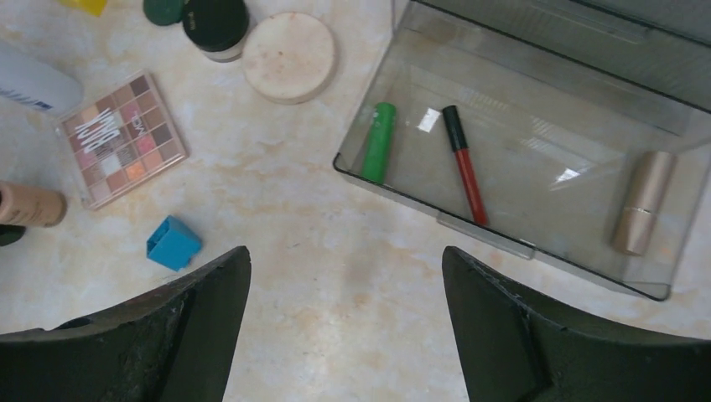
Nudge the blue cube seen at [173, 242] a little rightward in the picture: are the green tube seen at [383, 116] and the blue cube seen at [173, 242] then further apart or closer together?
A) further apart B) closer together
B
Wiping the photo from its right edge toward its left edge, which gets reached sooner, the tan tube seen at [652, 172] or the blue cube seen at [173, 242]?
A) the blue cube B) the tan tube
B
In the camera's view, which direction should the gripper travel to reach the red lip gloss, left or right?
A) right B) left
A
If the camera image is displayed rotated a half-turn, which side, right or left, would the red lip gloss be on relative to the white bottle seen at [35, 85]?
A) left B) right
A
If one sentence says the white bottle seen at [35, 85] is not left of centre and another says the white bottle seen at [35, 85] is not right of centre, which sentence is wrong, the second or the first?
A) the second B) the first
B
Which side of the green tube seen at [383, 116] is the inner side, facing the tan tube seen at [652, 172], in the image, left or right?
A) right B) left
A
